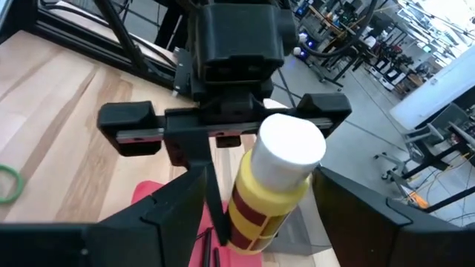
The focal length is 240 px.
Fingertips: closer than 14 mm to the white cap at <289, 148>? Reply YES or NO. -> NO
